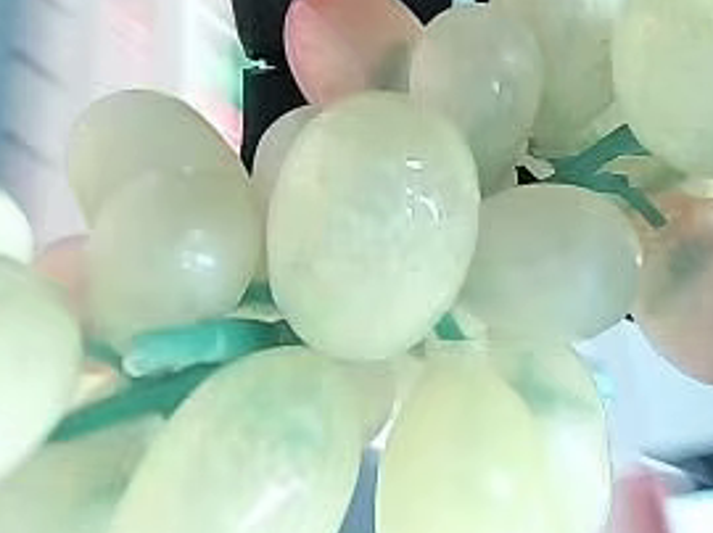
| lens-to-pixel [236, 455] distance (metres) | 0.077 |
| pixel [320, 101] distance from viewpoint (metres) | 0.103 |
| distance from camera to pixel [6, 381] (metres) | 0.074 |
